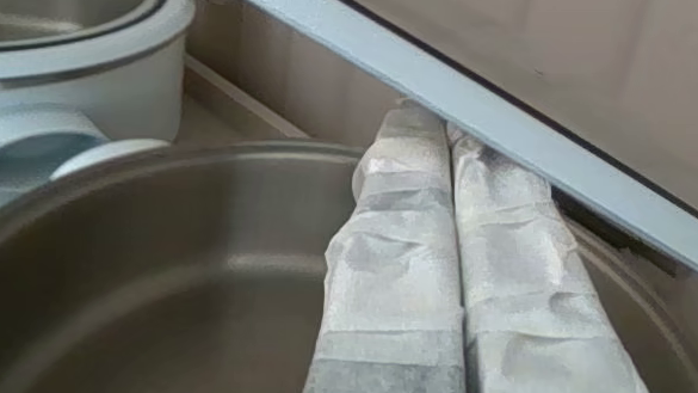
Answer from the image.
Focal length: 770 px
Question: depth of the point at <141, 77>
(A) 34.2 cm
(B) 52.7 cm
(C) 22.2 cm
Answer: (B) 52.7 cm

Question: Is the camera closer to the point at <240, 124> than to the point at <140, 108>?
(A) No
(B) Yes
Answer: (A) No

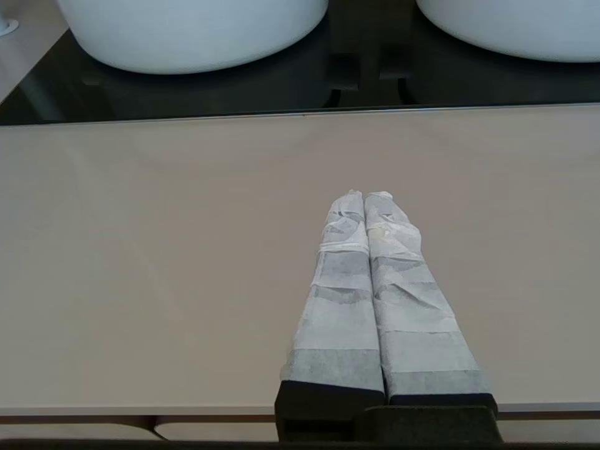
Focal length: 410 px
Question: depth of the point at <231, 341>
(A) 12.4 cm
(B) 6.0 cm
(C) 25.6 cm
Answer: (C) 25.6 cm

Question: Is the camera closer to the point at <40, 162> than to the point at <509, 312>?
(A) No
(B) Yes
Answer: (A) No

